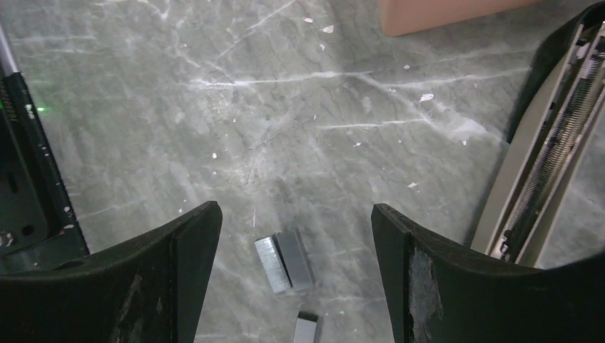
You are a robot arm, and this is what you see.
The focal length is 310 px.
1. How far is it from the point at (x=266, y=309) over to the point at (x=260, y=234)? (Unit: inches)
approximately 1.9 in
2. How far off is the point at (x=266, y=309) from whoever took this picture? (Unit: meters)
approximately 0.197 m
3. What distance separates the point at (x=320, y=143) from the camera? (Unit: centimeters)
approximately 18.2 cm
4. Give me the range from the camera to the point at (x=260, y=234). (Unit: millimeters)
approximately 194 mm
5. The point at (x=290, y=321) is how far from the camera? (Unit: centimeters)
approximately 19.5 cm
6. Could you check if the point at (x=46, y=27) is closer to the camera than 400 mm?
yes
